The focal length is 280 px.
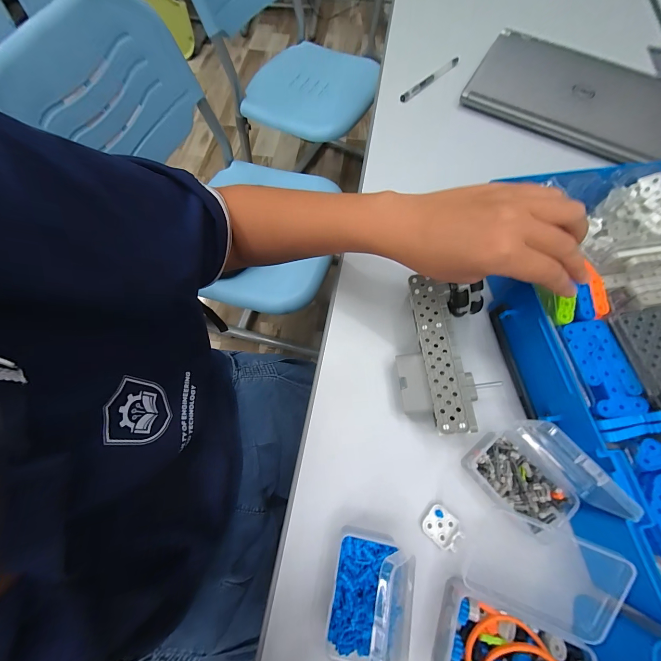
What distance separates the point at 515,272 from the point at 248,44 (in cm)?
194.5

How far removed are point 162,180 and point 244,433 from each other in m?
0.31

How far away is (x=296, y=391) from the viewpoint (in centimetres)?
42.2

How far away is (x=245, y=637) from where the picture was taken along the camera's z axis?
0.33 meters

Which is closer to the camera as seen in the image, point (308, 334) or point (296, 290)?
point (296, 290)

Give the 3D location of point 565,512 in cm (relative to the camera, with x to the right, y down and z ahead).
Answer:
(18.6, 14.4, 22.5)

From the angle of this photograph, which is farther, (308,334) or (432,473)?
(308,334)

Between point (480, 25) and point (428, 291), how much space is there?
72.1 centimetres

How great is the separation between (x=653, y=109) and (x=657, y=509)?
21.52 inches

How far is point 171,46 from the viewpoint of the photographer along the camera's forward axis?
54.0cm

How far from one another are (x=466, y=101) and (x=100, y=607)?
0.65 metres

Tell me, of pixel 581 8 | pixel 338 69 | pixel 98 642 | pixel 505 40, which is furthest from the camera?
pixel 338 69

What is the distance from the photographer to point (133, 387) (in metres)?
0.21

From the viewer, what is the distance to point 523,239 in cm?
18.1

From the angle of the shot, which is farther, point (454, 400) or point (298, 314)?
point (298, 314)

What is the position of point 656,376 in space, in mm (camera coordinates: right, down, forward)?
(251, 35, 219)

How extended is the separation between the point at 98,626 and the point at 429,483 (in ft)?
0.83

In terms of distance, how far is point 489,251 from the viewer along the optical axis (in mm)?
183

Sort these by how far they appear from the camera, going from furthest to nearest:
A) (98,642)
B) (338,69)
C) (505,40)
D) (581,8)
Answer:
1. (338,69)
2. (581,8)
3. (505,40)
4. (98,642)

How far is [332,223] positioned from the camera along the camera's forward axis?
0.821ft

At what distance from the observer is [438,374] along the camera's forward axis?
0.826ft

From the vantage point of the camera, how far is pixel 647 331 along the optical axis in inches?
9.10

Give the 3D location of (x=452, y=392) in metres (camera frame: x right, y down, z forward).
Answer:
(0.105, 0.053, 0.244)
